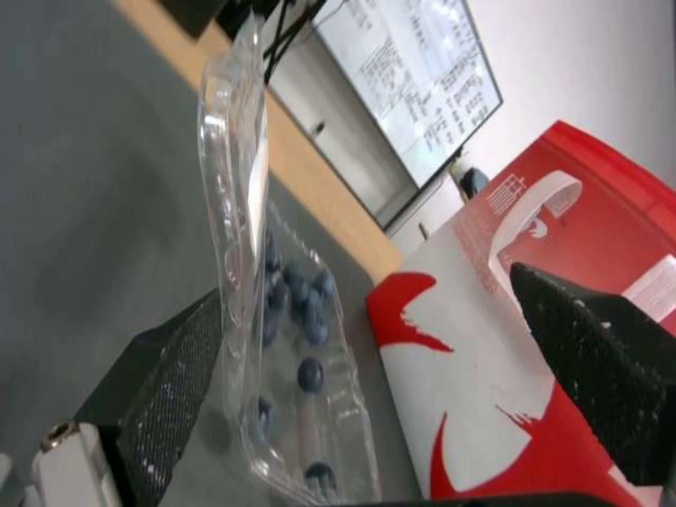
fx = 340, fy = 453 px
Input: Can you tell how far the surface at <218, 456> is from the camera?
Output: 17.8 cm.
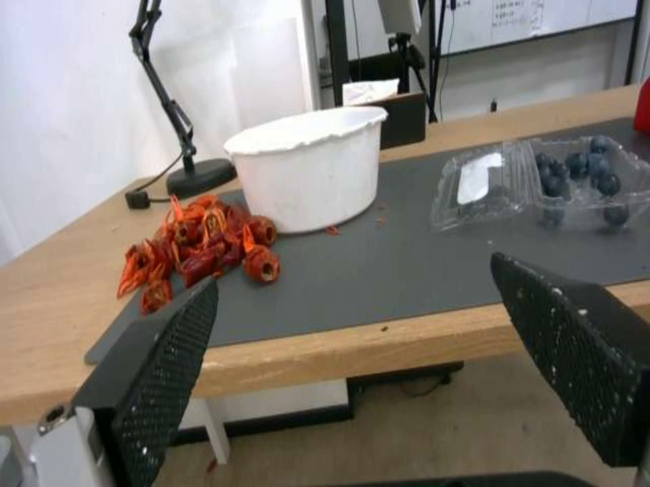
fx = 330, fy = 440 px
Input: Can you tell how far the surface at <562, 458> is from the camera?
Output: 97.2 cm.
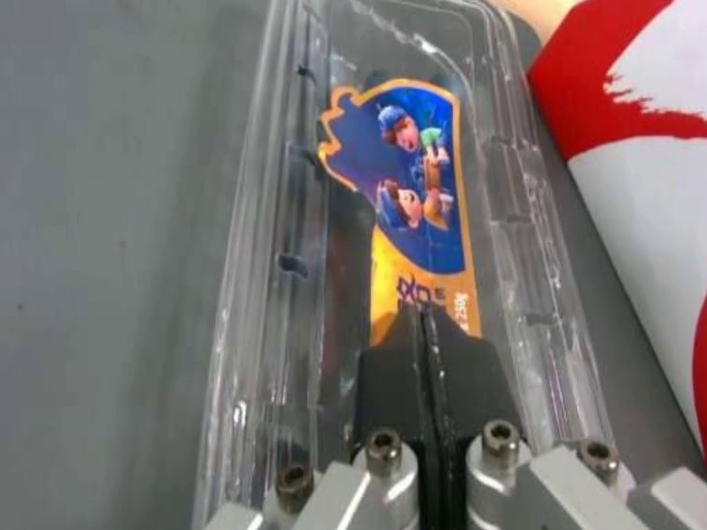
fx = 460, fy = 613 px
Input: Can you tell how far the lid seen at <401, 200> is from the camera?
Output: 17.3 cm.
